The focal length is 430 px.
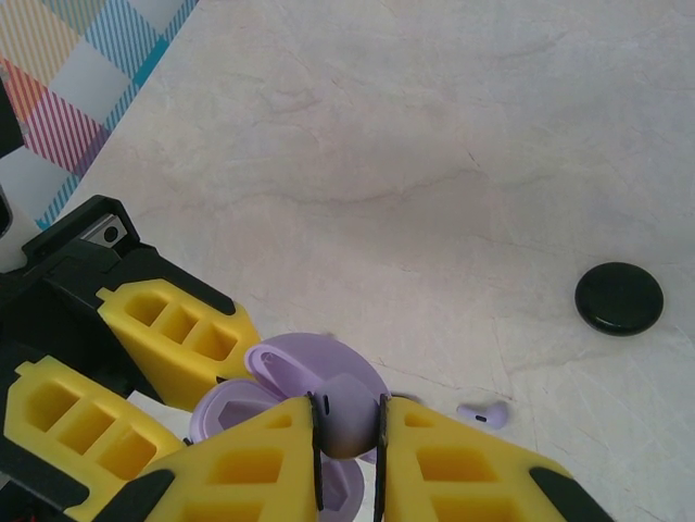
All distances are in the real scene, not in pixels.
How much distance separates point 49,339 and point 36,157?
618mm

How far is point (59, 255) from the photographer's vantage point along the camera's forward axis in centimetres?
13.2

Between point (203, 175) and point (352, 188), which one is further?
point (203, 175)

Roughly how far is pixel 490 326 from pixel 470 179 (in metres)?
0.127

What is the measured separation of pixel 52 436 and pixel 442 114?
384 millimetres

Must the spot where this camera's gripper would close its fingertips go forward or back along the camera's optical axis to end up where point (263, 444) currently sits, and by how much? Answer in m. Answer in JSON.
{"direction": "back", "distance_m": 0.022}

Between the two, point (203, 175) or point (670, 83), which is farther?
point (203, 175)

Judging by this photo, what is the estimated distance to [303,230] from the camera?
0.418 meters

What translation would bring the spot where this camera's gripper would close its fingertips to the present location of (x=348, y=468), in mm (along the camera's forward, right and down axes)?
(18, 0, 18)

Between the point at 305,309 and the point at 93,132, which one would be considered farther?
the point at 93,132

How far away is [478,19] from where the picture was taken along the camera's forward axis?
420 mm

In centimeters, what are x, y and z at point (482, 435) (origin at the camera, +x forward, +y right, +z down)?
(7.2, 2.4, 2.9)

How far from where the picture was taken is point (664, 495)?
247 mm

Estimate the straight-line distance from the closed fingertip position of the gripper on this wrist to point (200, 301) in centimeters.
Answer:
6.5

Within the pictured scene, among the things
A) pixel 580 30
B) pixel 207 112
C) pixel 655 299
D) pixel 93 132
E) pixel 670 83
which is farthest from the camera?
pixel 93 132

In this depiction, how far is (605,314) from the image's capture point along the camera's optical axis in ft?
0.899

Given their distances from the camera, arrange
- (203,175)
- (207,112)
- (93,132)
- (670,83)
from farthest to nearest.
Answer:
(93,132), (207,112), (203,175), (670,83)

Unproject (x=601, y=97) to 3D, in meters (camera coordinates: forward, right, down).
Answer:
(0.343, 0.210, -0.134)

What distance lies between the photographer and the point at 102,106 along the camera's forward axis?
655 mm

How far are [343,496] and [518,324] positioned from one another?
9.46 inches

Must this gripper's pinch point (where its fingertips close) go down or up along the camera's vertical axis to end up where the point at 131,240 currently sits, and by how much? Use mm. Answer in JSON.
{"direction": "up", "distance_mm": 43}

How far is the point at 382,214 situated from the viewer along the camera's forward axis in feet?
1.274

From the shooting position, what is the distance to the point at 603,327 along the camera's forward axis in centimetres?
27.5

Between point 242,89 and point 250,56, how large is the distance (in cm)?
5.4

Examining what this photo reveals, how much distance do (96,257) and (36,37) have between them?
0.616 meters

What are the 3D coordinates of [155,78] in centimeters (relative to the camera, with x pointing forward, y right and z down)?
(62.1, -27.4, -26.9)

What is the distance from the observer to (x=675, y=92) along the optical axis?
32.0 centimetres
